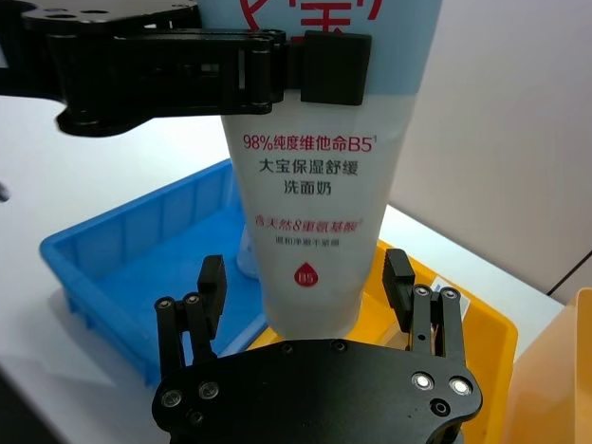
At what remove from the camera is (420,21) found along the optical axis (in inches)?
3.81

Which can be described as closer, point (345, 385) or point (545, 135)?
point (345, 385)

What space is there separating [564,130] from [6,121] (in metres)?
0.695

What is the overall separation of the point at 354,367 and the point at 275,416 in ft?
0.090

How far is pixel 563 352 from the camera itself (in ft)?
1.017

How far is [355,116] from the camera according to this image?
4.27 inches

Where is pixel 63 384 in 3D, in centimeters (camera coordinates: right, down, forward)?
(-17.9, 12.5, 28.4)

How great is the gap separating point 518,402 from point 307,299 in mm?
295

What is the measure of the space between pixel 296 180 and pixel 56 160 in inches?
18.54

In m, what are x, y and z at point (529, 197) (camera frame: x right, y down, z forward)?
(0.284, -0.029, 0.450)

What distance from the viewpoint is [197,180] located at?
408 millimetres

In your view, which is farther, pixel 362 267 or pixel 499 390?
pixel 499 390

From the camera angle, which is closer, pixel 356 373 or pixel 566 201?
pixel 356 373

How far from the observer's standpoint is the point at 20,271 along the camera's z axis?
345 millimetres

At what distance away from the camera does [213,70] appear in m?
0.088

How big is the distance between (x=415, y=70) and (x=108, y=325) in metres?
0.255

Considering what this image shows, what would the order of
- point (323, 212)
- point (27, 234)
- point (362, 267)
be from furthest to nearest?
point (27, 234), point (362, 267), point (323, 212)

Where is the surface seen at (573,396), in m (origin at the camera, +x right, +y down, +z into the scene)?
(0.197, 0.124, 0.263)

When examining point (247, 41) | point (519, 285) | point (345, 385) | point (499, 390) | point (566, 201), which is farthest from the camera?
point (519, 285)

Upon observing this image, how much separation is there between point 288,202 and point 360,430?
0.071 metres

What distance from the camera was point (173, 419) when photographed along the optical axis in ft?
0.331

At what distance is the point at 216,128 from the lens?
621mm

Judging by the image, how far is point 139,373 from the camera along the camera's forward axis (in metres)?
0.294
